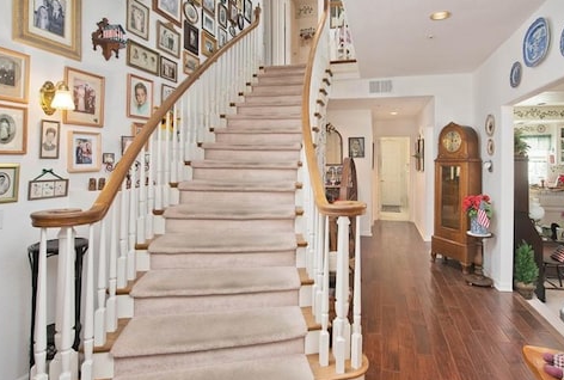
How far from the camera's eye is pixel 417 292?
11.5 ft

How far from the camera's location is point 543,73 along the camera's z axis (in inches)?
96.6

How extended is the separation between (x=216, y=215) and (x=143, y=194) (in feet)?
1.82

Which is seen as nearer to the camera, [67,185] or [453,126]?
[67,185]

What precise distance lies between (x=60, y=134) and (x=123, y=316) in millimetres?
1269

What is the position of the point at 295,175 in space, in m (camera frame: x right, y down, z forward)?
(0.14, -0.15, 3.11)

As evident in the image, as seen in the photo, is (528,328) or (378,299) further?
(378,299)

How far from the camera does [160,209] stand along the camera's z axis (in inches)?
108

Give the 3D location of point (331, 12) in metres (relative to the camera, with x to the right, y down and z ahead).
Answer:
(0.91, -3.22, 5.67)

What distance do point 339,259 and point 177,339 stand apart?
102 cm

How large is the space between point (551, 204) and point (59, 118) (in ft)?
21.5

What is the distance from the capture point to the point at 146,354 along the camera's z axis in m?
1.89

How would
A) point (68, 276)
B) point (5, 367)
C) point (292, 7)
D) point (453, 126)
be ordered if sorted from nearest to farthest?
point (68, 276), point (5, 367), point (453, 126), point (292, 7)

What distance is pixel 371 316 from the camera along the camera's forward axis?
117 inches

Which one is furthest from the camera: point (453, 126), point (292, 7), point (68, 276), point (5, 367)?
point (292, 7)

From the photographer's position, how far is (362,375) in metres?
1.91

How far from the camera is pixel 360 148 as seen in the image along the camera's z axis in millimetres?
6336

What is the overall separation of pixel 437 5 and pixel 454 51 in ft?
4.19

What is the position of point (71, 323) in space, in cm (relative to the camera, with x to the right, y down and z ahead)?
(-102, 64, 173)

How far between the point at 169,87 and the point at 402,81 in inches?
133

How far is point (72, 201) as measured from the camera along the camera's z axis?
242 cm

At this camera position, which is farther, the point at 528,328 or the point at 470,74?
the point at 470,74

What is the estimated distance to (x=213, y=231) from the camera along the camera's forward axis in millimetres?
2705
